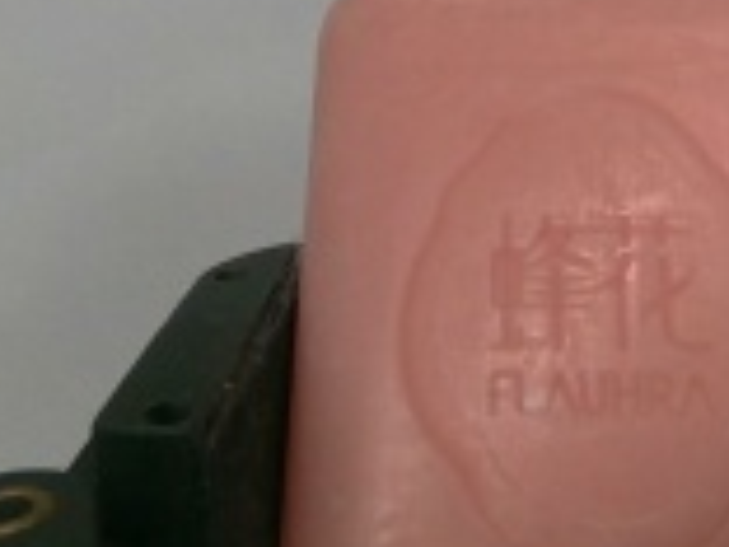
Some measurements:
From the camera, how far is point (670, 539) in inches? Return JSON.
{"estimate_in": 2.7}
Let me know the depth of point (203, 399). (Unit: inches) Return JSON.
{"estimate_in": 2.7}
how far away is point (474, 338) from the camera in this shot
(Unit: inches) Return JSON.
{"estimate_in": 2.9}
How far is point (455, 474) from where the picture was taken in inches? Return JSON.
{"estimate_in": 2.8}
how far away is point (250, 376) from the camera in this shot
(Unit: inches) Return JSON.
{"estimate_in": 2.9}
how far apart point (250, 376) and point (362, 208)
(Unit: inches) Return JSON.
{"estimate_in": 0.6}
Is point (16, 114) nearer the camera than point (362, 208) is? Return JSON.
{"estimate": false}
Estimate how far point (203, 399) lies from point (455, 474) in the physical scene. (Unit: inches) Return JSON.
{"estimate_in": 0.7}
